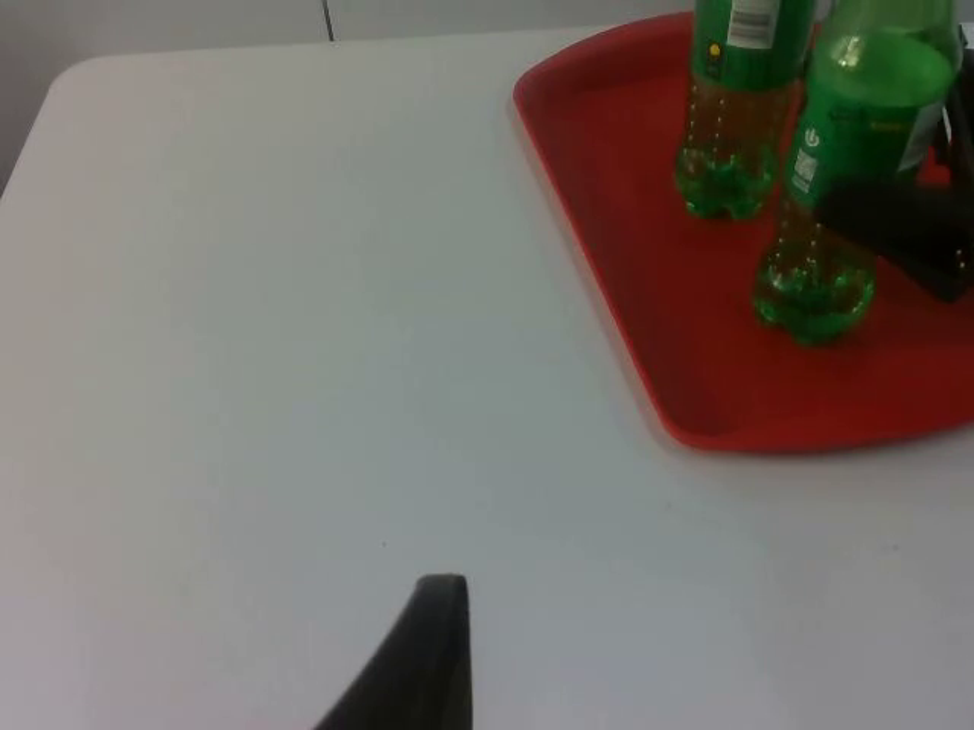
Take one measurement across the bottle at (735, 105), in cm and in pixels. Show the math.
Actual size ≈ 5.6 cm
Edges: (689, 100), (788, 112)
Size in pixels = √((788 − 689)² + (112 − 100)²) = 100 px
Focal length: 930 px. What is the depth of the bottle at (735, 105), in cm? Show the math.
Distance = focal length × actual size ÷ size in pixels = 930 × 5.6 ÷ 100 = 52.1 cm
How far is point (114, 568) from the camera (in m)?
0.44
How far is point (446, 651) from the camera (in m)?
0.09
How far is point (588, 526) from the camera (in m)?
0.45
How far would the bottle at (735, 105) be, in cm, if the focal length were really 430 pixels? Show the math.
Distance = focal length × actual size ÷ size in pixels = 430 × 5.6 ÷ 100 = 24.1 cm
